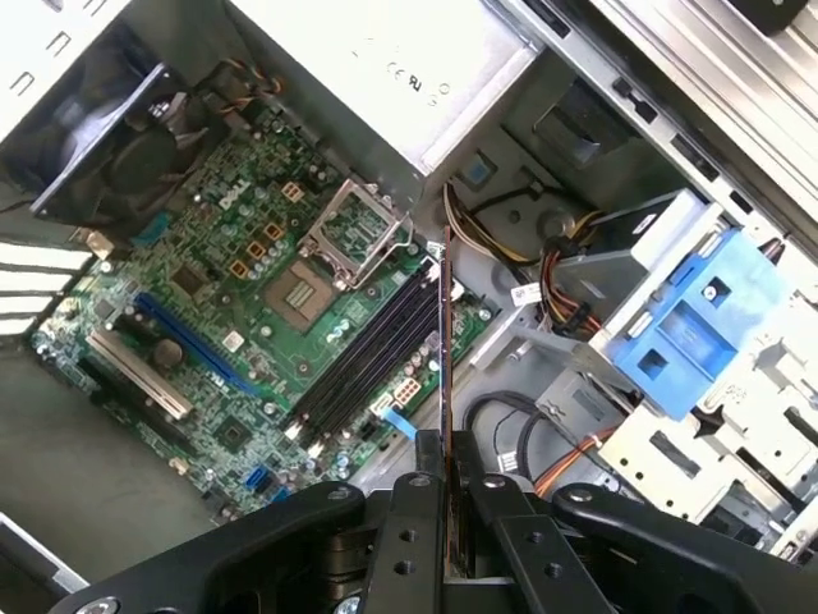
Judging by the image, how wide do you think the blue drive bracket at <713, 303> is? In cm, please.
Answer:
I'd estimate 4.4 cm.
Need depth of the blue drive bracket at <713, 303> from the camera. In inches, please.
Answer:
The blue drive bracket at <713, 303> sits about 9.0 in away.
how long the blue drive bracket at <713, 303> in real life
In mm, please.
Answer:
Estimated 81 mm.
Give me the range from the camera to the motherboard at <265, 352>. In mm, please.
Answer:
About 369 mm from the camera.
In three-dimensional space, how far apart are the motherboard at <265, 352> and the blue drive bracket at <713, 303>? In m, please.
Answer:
The distance is about 0.284 m.
